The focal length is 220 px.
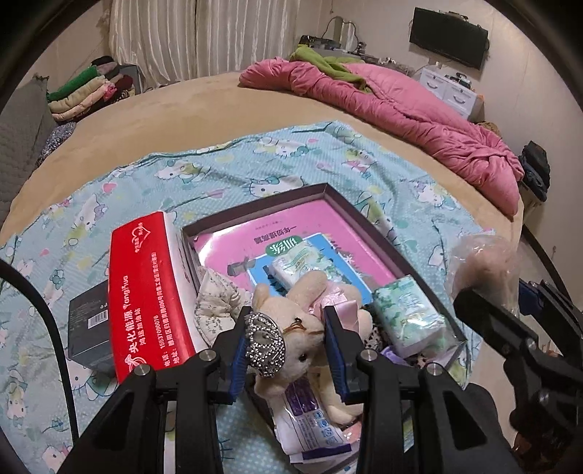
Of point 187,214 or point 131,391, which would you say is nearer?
point 131,391

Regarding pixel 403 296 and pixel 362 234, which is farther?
pixel 362 234

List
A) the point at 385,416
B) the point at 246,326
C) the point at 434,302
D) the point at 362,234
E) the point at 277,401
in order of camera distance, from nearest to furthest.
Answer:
the point at 385,416 < the point at 246,326 < the point at 277,401 < the point at 434,302 < the point at 362,234

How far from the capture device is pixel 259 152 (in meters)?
0.43

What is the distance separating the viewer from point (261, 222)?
0.985 feet

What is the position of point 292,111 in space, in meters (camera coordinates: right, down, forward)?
(0.009, -0.473, 0.629)

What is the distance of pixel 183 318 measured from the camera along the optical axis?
0.14 metres

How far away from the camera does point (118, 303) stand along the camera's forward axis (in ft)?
0.45

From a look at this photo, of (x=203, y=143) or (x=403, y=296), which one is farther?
(x=203, y=143)

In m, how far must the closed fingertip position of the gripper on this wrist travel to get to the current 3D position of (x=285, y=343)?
0.03

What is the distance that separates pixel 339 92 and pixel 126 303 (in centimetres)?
86.9

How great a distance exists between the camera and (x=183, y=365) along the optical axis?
0.07m

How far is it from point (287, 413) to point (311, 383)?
1.18 inches

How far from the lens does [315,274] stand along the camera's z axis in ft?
0.48

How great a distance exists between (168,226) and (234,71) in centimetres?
284.0

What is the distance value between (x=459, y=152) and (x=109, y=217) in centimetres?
89.2

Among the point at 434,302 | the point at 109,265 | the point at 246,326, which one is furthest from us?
the point at 434,302

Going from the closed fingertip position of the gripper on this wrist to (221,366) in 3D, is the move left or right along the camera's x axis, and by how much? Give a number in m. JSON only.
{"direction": "left", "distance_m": 0.025}

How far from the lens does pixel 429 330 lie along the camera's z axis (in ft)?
0.54

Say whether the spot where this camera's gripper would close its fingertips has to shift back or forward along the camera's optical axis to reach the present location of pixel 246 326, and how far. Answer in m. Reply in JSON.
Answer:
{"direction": "back", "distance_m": 0.032}

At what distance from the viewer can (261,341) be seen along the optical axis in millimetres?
94

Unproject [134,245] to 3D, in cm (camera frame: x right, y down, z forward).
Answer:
(-14.6, -0.9, 17.4)

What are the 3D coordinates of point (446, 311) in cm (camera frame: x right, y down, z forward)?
(18.5, 6.6, 21.1)

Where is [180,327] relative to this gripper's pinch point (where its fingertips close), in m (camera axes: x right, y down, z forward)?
(-0.074, 0.015, 0.005)

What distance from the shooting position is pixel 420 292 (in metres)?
0.20

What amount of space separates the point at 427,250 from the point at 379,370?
0.30m

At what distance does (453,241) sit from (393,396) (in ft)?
1.22
